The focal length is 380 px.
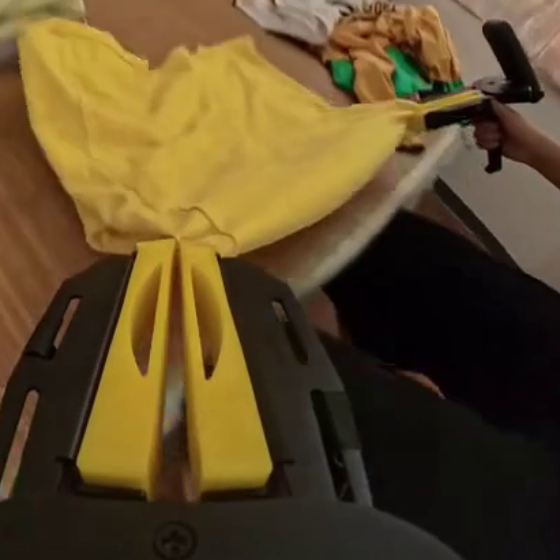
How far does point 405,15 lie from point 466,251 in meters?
0.610

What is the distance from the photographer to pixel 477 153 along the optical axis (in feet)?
5.023

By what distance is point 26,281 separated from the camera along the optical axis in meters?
0.223

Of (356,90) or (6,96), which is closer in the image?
(6,96)

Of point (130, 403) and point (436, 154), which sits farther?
point (436, 154)

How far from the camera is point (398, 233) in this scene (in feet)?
1.488

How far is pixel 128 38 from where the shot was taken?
448 millimetres

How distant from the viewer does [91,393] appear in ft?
0.230

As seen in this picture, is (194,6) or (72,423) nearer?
(72,423)

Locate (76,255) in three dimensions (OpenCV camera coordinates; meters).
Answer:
(-0.146, -0.016, 0.252)

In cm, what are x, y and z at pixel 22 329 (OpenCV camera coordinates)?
(-16.2, 3.5, 20.8)

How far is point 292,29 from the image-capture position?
26.66 inches

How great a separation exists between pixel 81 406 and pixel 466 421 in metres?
0.292

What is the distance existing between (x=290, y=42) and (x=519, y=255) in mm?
1497

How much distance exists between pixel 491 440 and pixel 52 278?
0.350 metres

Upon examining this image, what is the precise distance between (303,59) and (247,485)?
759mm

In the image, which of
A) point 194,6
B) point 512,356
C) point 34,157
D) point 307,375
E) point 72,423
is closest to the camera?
point 72,423

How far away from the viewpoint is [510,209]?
1.565m

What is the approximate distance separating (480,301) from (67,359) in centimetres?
42.5

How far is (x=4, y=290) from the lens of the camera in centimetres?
21.2

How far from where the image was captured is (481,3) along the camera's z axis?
1.077 metres

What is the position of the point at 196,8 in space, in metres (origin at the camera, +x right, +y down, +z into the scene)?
(-0.134, -0.518, 0.611)

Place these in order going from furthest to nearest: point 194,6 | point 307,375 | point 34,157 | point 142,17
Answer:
1. point 194,6
2. point 142,17
3. point 34,157
4. point 307,375
